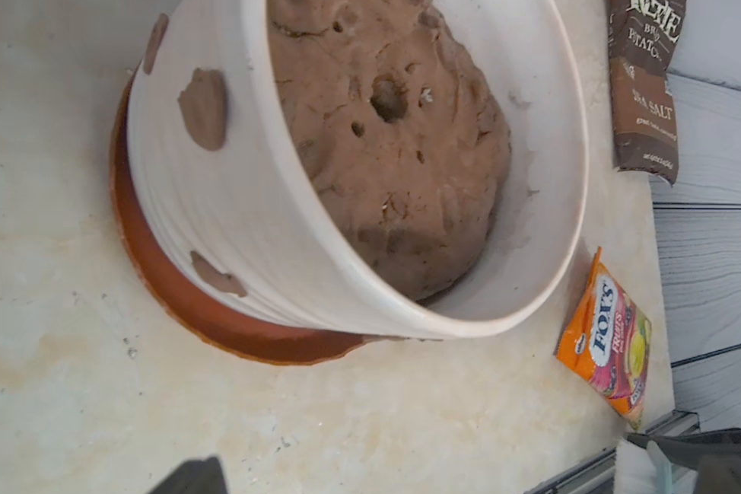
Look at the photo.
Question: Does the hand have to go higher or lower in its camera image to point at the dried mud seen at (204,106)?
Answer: up

